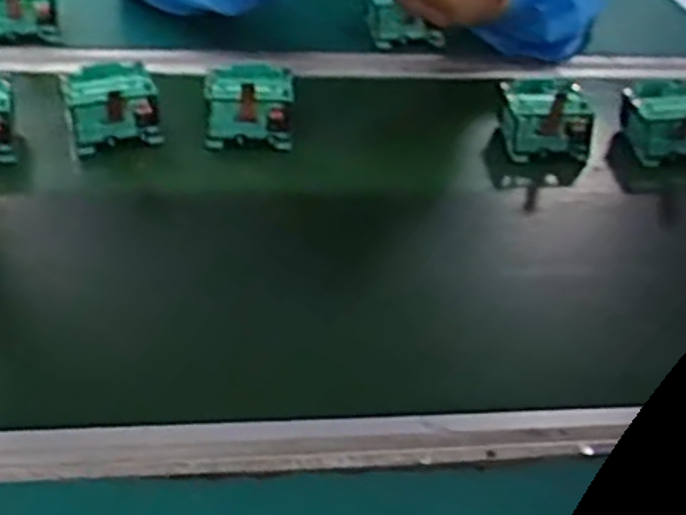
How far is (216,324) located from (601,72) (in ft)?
1.492

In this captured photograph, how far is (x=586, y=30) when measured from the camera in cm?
92.7

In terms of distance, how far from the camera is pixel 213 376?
728 mm

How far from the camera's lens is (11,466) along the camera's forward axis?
1.696ft

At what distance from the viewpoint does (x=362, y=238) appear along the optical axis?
2.372 ft

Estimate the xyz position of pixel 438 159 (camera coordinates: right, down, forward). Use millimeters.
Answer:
(82, -85, 781)

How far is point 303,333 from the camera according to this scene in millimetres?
719

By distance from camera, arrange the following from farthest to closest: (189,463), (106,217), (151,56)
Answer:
(151,56) > (106,217) > (189,463)

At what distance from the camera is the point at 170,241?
712 mm

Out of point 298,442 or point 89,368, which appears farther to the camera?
point 89,368

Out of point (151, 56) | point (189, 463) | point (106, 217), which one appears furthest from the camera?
point (151, 56)

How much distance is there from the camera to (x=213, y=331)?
2.367 feet

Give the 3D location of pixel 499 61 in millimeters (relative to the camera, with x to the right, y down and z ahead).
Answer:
(154, -193, 884)

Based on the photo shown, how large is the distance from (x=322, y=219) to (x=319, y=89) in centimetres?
16.2

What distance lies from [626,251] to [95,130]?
443 millimetres

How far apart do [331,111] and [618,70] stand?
298mm

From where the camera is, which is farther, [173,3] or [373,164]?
[173,3]

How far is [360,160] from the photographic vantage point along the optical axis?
768 millimetres

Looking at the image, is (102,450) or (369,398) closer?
(102,450)

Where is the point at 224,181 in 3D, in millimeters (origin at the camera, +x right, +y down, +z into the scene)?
(-97, -62, 734)

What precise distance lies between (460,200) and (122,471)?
0.351 metres

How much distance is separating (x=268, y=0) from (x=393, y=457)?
487mm

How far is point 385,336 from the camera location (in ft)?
2.336
